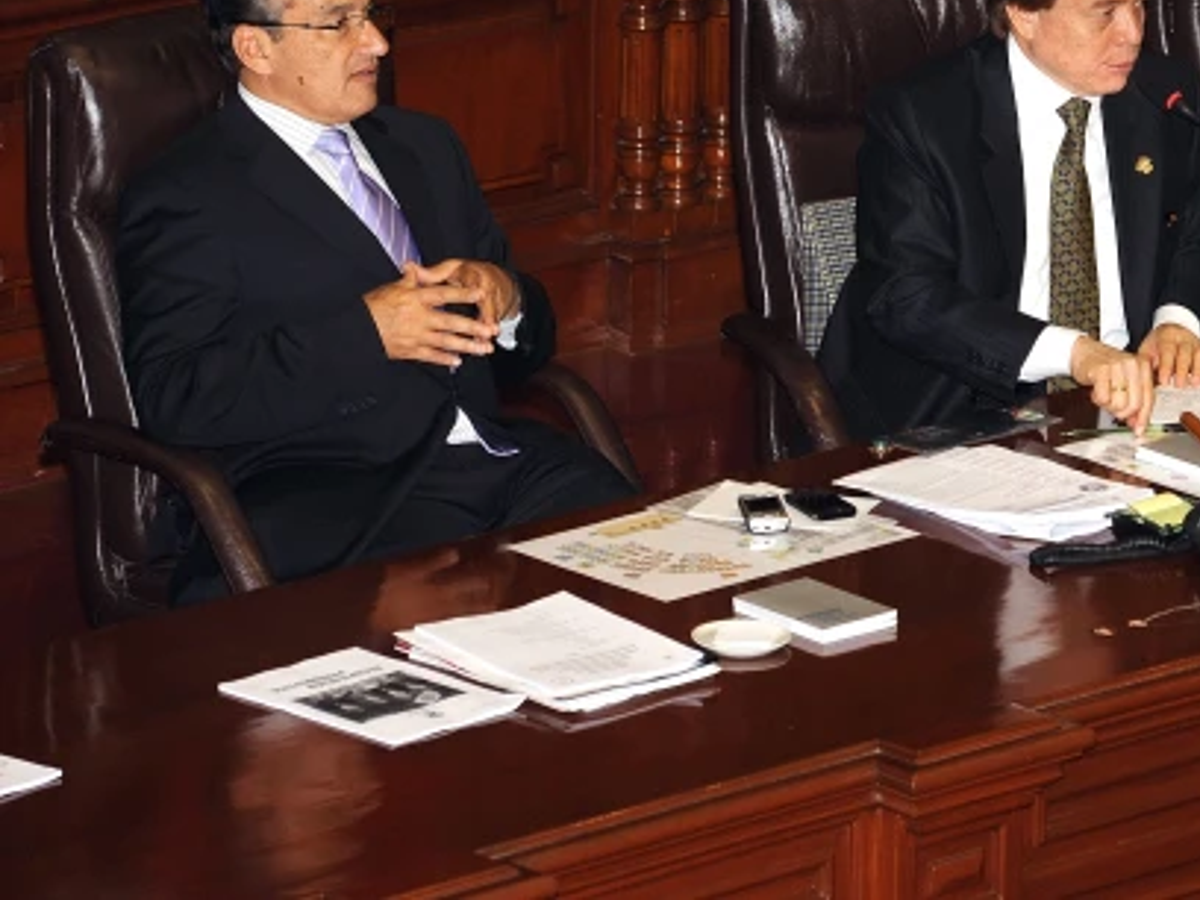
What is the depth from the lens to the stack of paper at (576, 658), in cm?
741.8
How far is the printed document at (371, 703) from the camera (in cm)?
722.9
